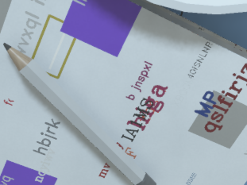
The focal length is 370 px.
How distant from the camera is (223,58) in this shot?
14.9 cm

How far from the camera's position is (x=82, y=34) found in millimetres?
148

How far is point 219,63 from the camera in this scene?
15.1 centimetres

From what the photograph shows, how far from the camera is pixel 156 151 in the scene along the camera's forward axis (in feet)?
0.557

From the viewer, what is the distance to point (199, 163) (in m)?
0.172

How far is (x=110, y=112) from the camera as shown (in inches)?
6.38

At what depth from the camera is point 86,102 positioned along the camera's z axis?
161mm

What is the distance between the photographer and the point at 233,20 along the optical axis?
0.165 m
